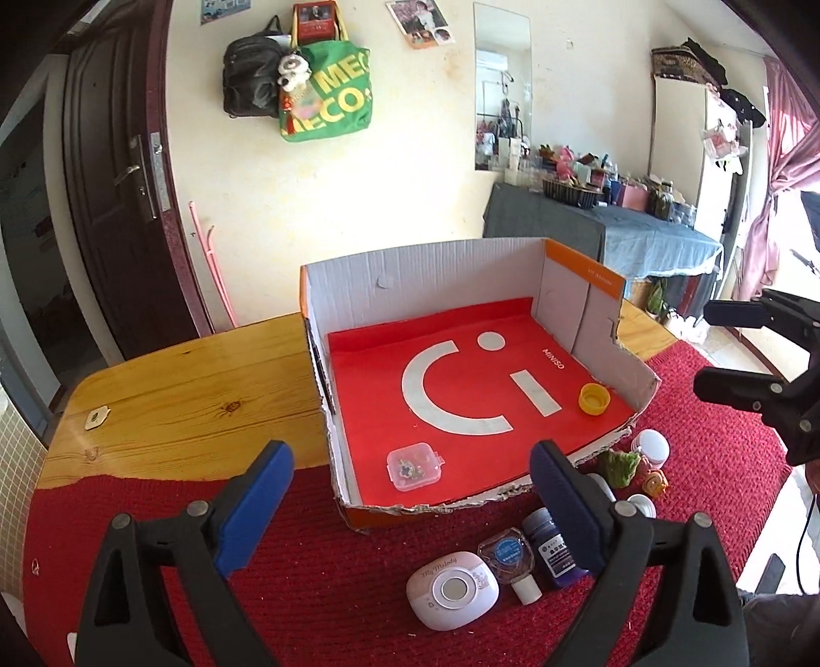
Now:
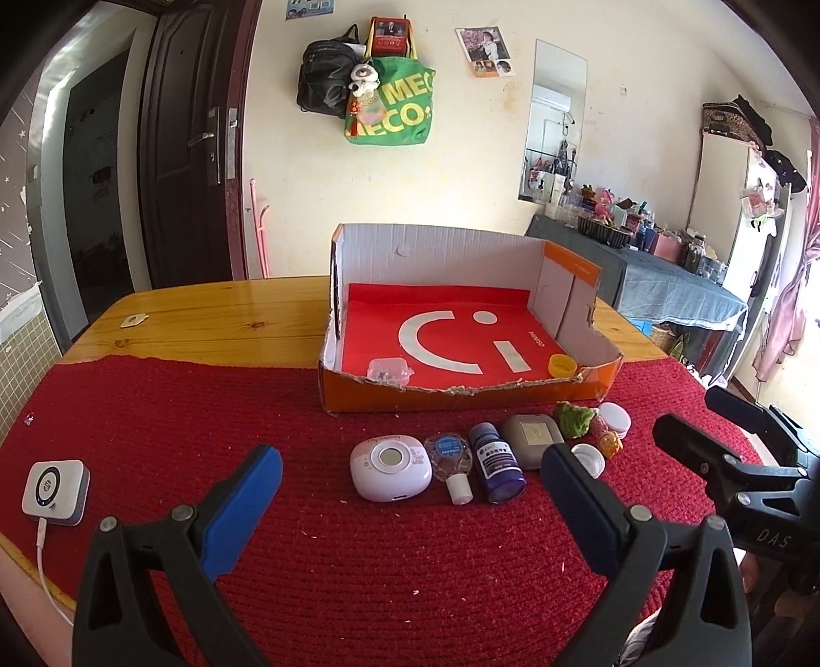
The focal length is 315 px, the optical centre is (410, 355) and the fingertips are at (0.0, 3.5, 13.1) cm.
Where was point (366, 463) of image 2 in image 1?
[430, 603]
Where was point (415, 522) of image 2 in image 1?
[490, 632]
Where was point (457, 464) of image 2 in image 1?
[520, 566]
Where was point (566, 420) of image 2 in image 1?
[614, 474]
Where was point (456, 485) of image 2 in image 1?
[524, 589]
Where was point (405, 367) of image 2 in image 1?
[431, 453]
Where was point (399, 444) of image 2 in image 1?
[459, 570]
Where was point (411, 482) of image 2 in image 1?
[481, 606]
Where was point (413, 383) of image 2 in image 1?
[448, 478]
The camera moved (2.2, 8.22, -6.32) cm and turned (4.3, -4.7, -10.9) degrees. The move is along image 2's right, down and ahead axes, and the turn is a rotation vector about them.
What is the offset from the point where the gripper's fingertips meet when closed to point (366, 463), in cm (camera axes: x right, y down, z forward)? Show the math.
Match in image 1: (430, 603)
Lens distortion: too large to triangulate
Depth by eye ~ 18.9 cm
Right of the camera ~ -2.8 cm
Down from the camera ~ 6.8 cm
From the fingertips = (right, down, depth) - fingertips = (-2.8, 6.8, 18.9) - (0.0, 3.5, 13.1) = (-2.8, 3.3, 5.8) cm
Between the fingers? no
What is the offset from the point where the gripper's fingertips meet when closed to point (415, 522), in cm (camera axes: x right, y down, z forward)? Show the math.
Match in image 1: (490, 632)
Lens distortion: too large to triangulate
Depth by eye ~ 18.0 cm
Right of the camera ~ 0.3 cm
Down from the camera ~ 10.5 cm
From the fingertips = (right, down, depth) - fingertips = (0.3, 10.5, 18.0) - (0.0, 3.5, 13.1) = (0.3, 7.0, 4.9) cm
Between the fingers? no
